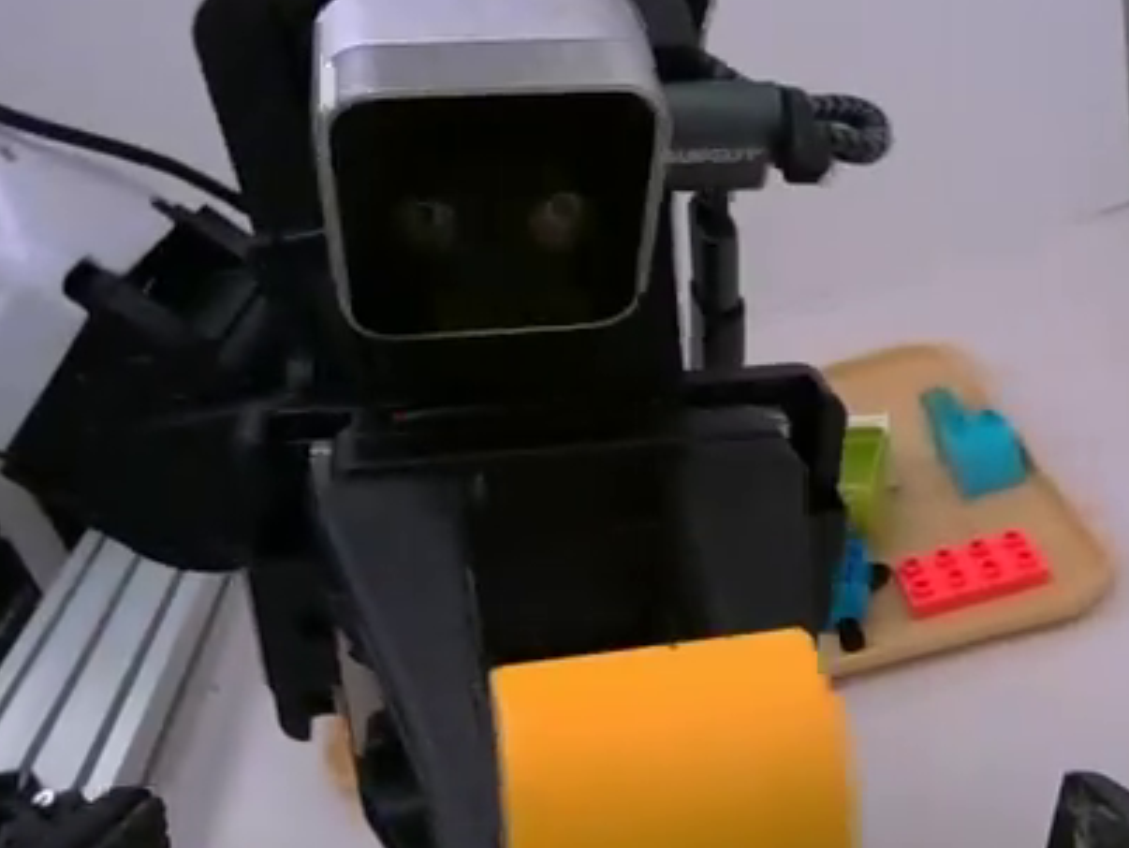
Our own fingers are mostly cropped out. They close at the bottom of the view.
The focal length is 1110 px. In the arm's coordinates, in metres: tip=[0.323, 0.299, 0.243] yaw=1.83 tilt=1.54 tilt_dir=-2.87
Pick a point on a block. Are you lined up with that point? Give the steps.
Block: pixel (681, 835)
Going straight down, the gripper lands at: (604, 843)
Error right in the picture ≈ 0.007 m
Error up in the picture ≈ 0.001 m
Picture right, in the arm's axes = (cos(yaw), sin(yaw)) = (cos(1.83), sin(1.83)) = (-0.256, 0.967)
Picture up, in the arm's axes = (-sin(yaw), cos(yaw)) = (-0.967, -0.256)
Move = error right · picture right + error up · picture up = 0.007 · (-0.256, 0.967) + 0.001 · (-0.967, -0.256) = (-0.003, 0.007) m
Goal = tip + move = (0.323, 0.299) + (-0.003, 0.007) = (0.320, 0.306) m
Length of the move = √((-0.003)² + 0.007²) = 0.008 m
Lined up (within 0.02 m)? 0.008 < 0.02, so yes
